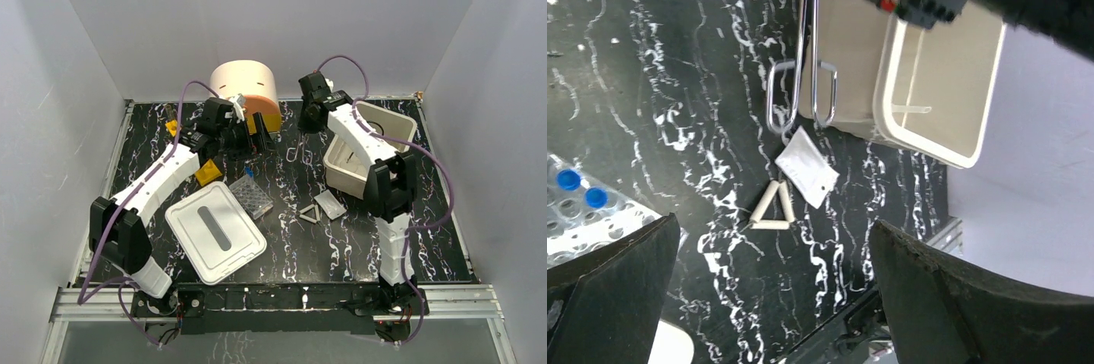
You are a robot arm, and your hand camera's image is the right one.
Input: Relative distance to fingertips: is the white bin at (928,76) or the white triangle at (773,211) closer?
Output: white triangle
